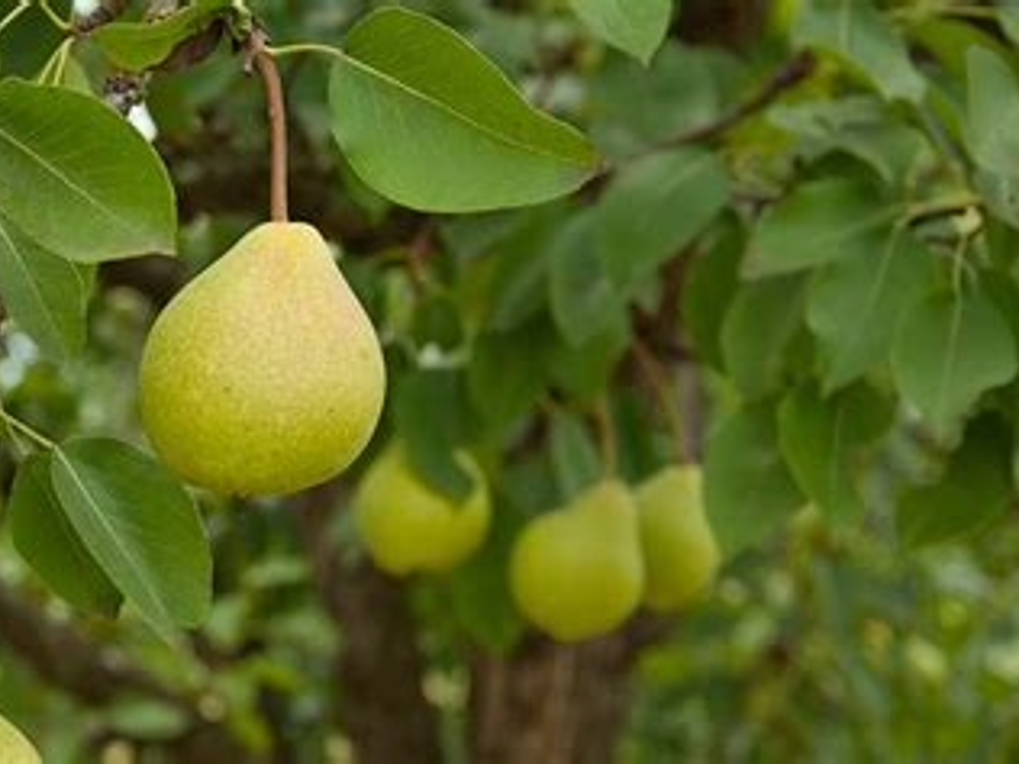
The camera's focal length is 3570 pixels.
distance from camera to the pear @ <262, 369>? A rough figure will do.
Around 99 cm.
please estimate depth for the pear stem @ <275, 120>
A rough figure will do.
101 cm.
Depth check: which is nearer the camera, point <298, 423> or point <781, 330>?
Should be point <298, 423>.
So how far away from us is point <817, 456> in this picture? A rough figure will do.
The camera is 134 cm from point <817, 456>.
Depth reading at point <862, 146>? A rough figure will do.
The depth is 135 cm.
